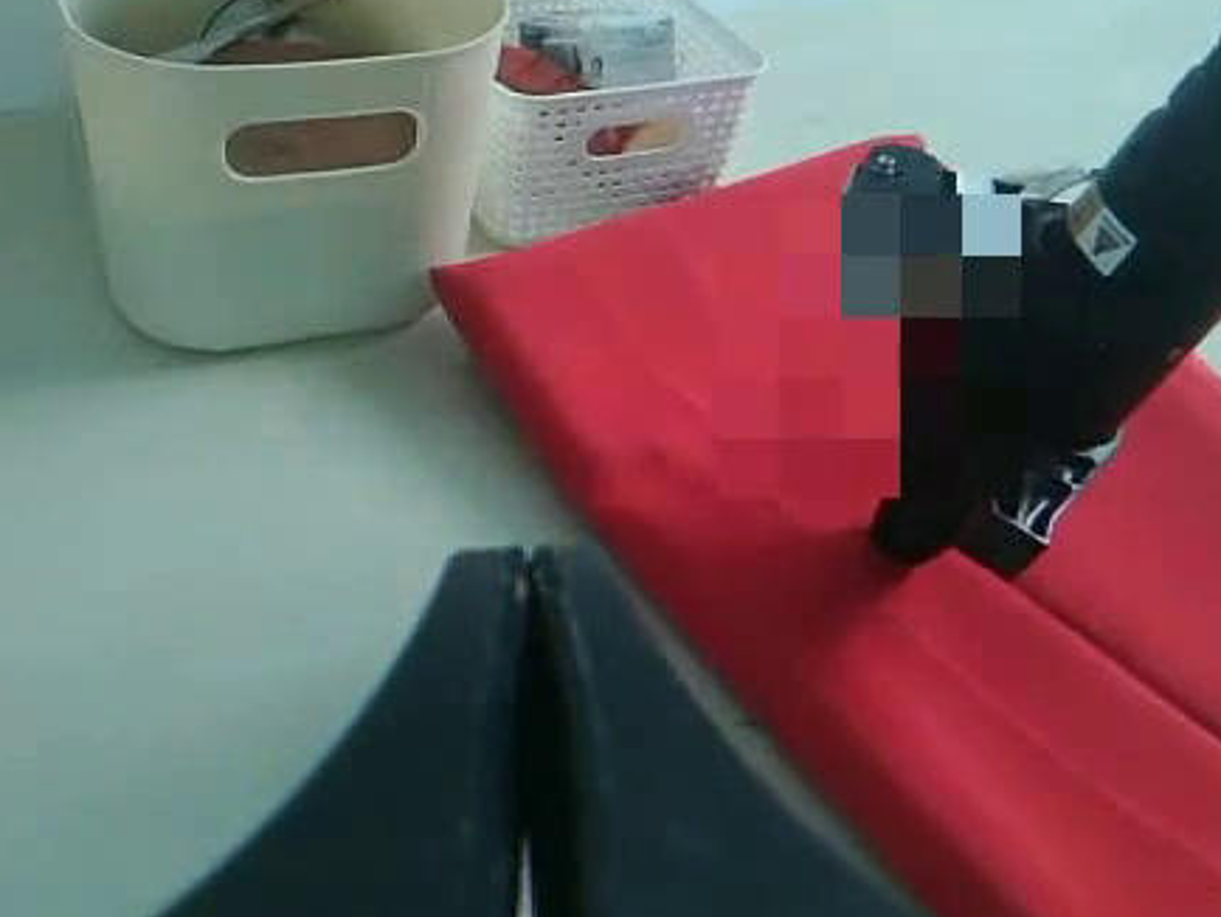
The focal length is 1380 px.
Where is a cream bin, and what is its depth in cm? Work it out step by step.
Location: (254, 206)
Edge pixels: (78, 111), (500, 45)
Size in pixels = sqrt((500 - 78)^2 + (111 - 45)^2) = 427 px
True size ≈ 16.7 cm
Distance = focal length * true size / size in pixels = 1380 * 16.7 / 427 = 54.0 cm
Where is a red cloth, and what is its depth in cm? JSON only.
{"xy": [701, 375], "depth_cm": 60.0}
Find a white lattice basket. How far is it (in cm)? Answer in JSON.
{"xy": [617, 147], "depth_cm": 66.9}
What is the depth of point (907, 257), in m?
0.434
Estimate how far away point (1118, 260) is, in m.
0.401
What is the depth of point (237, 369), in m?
0.586
